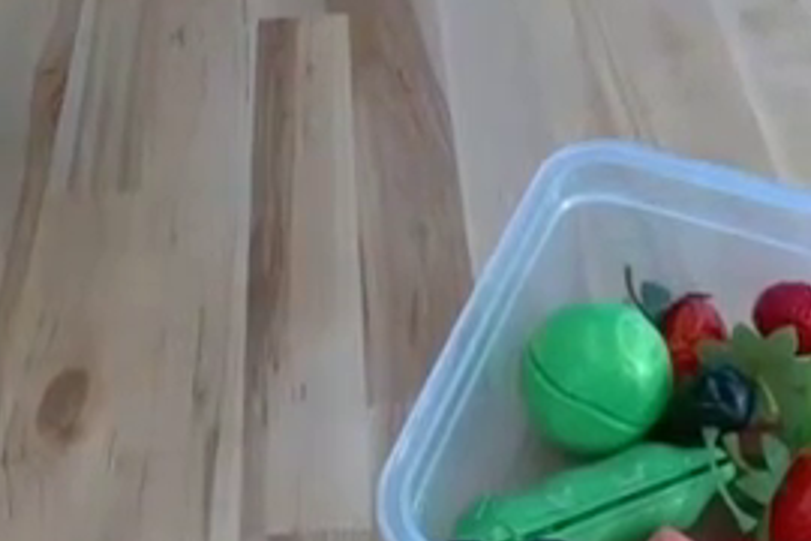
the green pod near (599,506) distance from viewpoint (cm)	32.2
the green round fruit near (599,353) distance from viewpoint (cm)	34.2
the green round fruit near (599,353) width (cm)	5.2
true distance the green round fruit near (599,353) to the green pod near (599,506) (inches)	2.2
